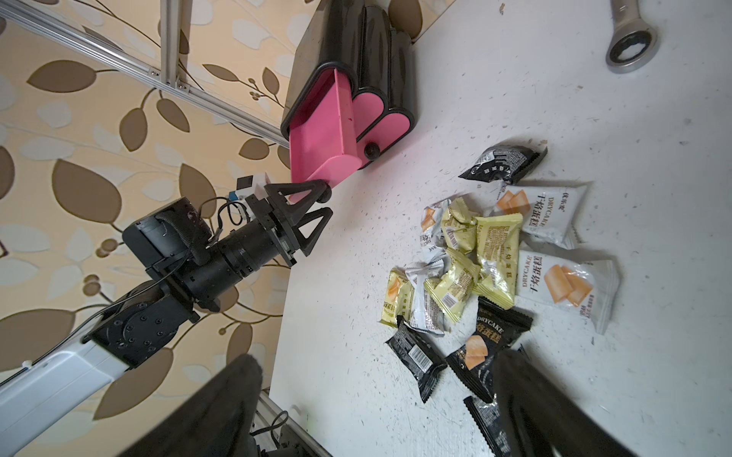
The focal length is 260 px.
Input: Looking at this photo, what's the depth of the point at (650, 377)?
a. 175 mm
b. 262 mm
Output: a.
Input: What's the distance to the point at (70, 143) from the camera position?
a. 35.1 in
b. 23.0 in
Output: b.
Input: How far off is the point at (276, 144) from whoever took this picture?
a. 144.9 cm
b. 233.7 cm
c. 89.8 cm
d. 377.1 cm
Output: c.
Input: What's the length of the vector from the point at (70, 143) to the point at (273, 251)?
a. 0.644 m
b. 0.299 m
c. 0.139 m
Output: a.
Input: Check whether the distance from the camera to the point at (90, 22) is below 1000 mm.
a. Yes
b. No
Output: a.
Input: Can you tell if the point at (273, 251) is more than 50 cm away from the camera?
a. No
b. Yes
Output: a.
